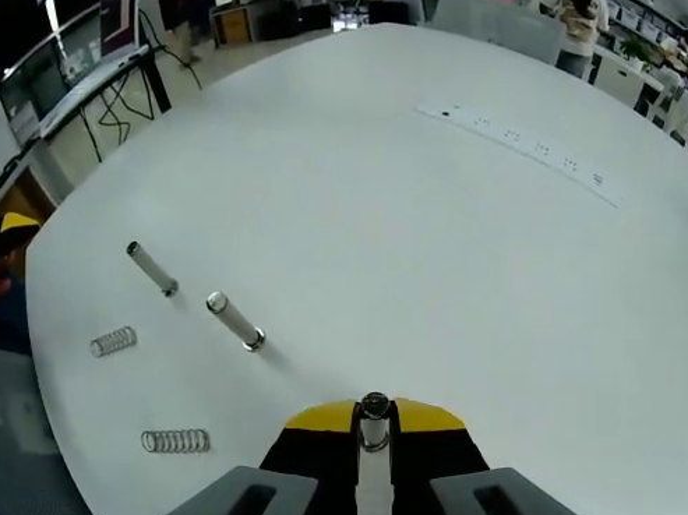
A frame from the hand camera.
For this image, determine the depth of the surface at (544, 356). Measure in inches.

6.2

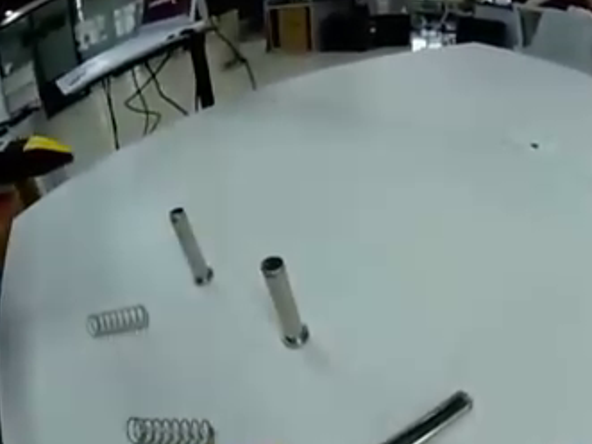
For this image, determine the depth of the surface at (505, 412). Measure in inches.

5.8

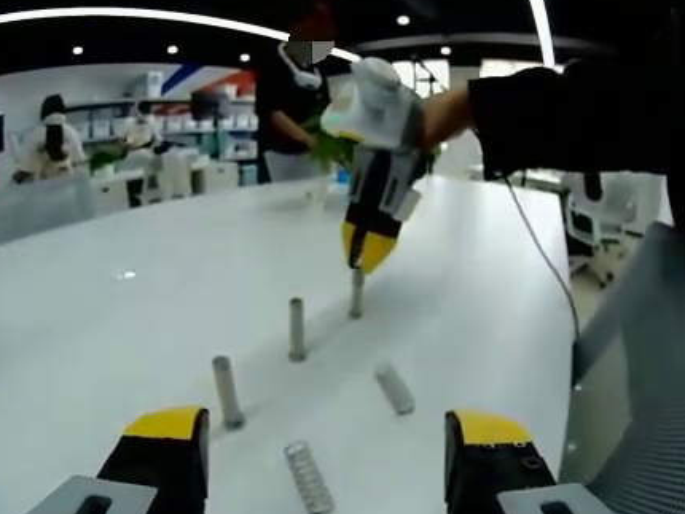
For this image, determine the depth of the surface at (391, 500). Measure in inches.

6.2

